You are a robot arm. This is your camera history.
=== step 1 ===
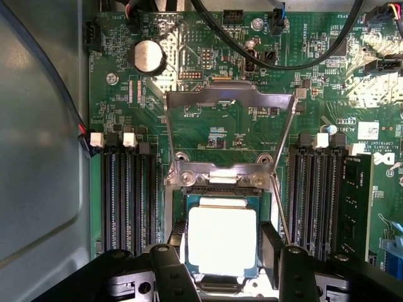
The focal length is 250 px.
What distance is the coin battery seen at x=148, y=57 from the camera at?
15.9 cm
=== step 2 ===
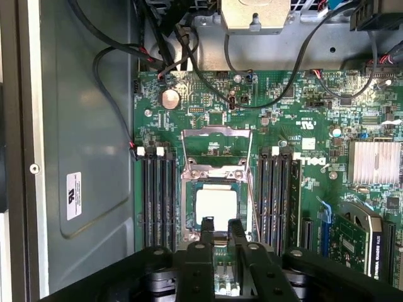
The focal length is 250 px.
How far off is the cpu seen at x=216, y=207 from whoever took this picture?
26.2 cm
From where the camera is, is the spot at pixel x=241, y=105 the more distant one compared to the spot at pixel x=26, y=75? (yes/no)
yes
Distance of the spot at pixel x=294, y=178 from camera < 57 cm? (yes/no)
yes
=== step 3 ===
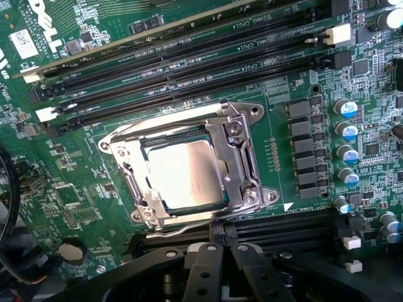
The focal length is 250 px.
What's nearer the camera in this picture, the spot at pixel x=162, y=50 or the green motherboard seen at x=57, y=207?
the spot at pixel x=162, y=50
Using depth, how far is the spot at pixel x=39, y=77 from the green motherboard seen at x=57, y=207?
10.5 cm
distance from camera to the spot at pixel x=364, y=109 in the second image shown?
25.2 cm
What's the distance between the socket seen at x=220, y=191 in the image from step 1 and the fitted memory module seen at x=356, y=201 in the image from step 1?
8.0 cm
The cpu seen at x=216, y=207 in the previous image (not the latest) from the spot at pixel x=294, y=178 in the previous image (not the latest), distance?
8.5 cm
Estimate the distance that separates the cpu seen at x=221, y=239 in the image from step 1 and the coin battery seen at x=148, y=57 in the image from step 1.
12.3 cm
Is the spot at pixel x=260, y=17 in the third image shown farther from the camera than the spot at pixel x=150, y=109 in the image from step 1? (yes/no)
no
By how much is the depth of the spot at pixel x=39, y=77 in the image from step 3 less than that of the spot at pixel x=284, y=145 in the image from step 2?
13.1 cm
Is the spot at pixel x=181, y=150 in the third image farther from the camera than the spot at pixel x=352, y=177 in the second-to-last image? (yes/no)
no
